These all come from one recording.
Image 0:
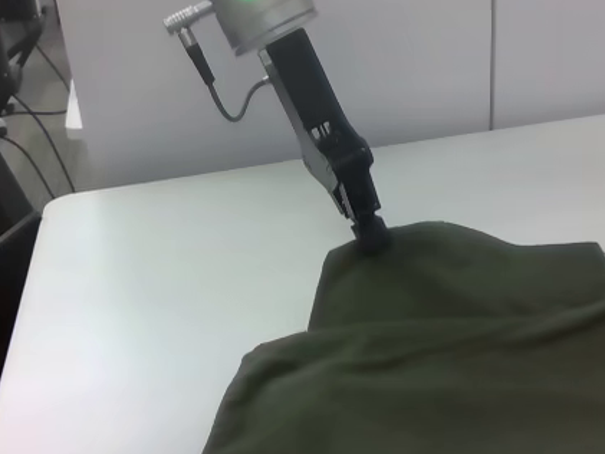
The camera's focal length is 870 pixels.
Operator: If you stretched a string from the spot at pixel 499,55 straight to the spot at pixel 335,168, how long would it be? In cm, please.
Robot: 34.8
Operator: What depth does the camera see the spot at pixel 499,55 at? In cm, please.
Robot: 86.5
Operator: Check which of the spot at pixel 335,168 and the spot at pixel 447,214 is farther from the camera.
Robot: spot at pixel 447,214
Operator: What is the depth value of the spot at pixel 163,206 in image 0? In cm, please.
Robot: 77.0
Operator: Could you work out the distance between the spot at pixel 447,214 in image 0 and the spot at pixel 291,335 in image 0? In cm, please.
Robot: 21.1
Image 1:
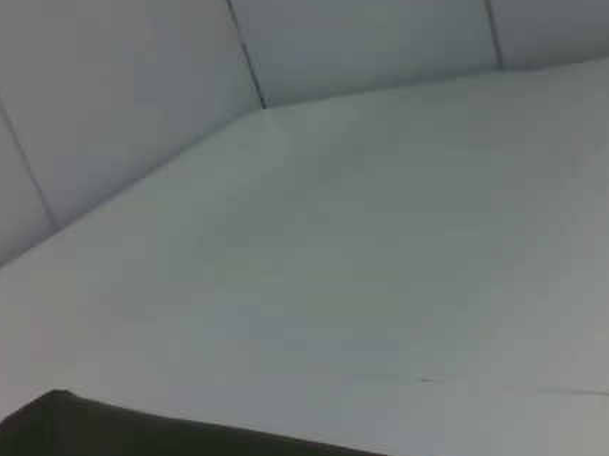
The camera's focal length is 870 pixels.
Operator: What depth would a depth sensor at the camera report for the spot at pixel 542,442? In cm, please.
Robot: 39.6
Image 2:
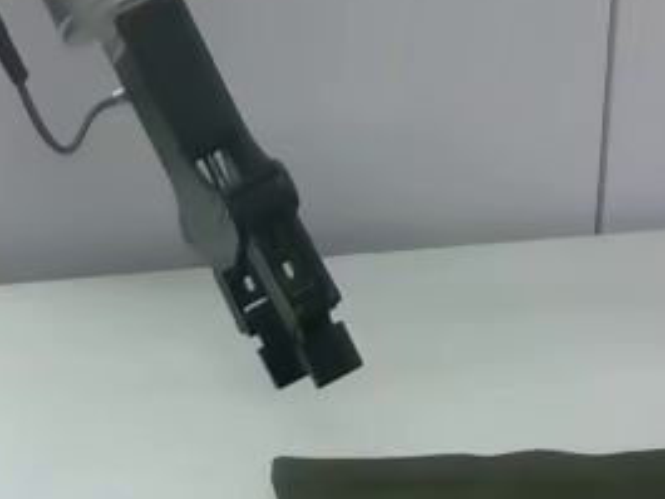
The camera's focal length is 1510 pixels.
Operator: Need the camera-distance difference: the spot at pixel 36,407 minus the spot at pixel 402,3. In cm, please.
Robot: -16.9
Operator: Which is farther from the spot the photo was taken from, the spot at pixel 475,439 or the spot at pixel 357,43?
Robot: spot at pixel 357,43
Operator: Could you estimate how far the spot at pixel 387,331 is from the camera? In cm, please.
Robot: 76.1
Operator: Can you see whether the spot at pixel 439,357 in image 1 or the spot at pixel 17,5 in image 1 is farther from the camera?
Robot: spot at pixel 17,5 in image 1
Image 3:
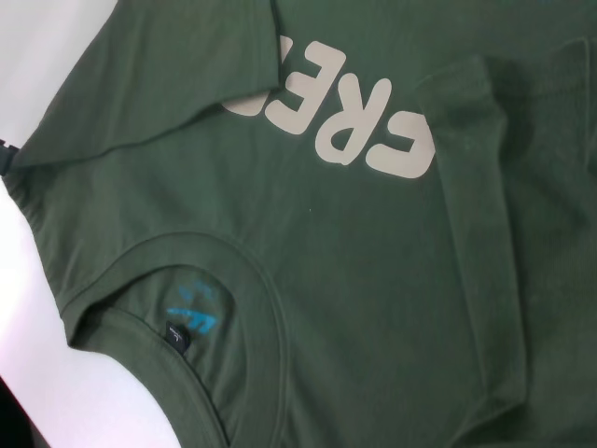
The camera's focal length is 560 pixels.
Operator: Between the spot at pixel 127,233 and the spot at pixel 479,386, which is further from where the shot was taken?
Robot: spot at pixel 127,233
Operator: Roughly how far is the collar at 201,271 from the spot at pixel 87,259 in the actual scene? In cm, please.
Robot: 10.7
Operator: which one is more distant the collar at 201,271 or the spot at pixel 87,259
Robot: spot at pixel 87,259
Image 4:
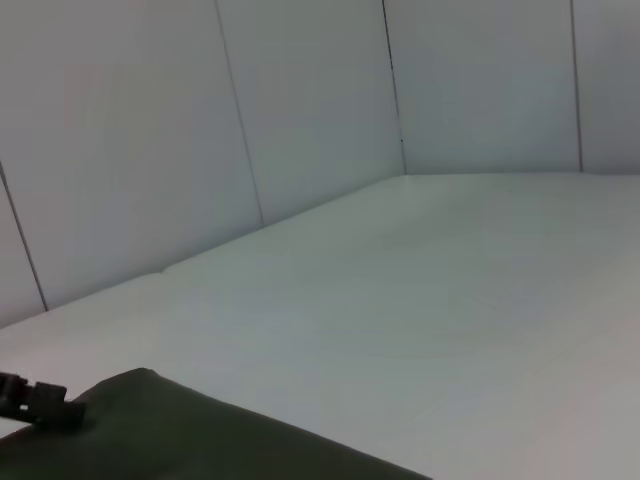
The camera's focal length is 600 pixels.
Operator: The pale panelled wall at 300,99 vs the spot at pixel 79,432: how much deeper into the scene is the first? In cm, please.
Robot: 62.7
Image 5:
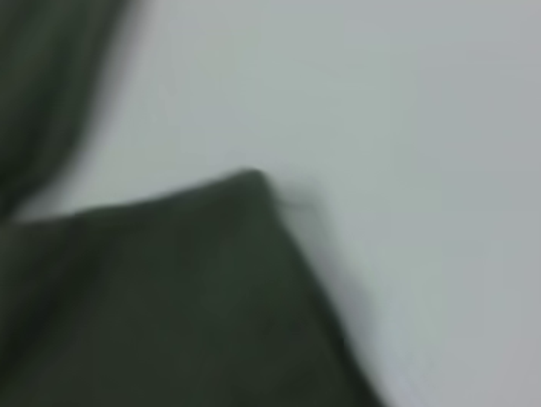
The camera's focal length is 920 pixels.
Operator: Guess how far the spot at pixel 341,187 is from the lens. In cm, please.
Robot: 30.4
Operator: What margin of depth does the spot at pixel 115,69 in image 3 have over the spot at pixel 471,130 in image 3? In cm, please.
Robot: 17.3
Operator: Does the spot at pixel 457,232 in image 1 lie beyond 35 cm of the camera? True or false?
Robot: true
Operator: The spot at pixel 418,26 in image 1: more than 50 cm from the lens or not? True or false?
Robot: true
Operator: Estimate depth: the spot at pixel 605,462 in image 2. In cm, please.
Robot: 61.8
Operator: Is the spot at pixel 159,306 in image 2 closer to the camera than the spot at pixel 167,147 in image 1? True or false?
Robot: true
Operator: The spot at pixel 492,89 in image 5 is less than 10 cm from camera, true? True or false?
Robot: false
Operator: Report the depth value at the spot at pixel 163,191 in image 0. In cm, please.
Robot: 80.3
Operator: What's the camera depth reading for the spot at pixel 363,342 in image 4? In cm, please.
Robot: 55.1
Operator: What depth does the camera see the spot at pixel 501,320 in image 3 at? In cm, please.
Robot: 23.2
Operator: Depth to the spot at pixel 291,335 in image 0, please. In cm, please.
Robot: 53.5
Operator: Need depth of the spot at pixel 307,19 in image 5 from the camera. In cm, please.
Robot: 32.5
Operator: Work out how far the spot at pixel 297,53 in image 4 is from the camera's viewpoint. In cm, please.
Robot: 108.9
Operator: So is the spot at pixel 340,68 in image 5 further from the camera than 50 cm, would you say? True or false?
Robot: false
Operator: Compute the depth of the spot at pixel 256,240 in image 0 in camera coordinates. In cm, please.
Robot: 68.4
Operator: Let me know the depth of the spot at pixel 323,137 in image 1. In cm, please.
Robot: 102.4
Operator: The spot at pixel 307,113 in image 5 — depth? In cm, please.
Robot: 31.3
